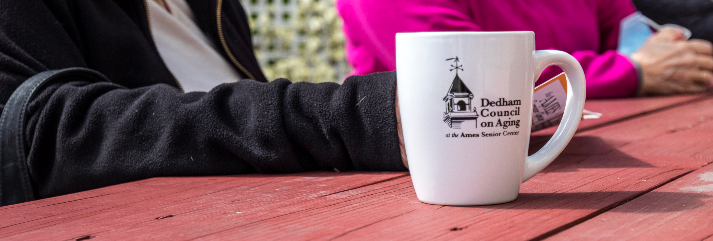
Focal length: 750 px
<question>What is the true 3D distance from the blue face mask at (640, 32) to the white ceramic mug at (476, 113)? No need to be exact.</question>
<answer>roughly 76 cm</answer>
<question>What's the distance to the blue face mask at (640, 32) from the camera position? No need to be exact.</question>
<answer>roughly 113 cm</answer>
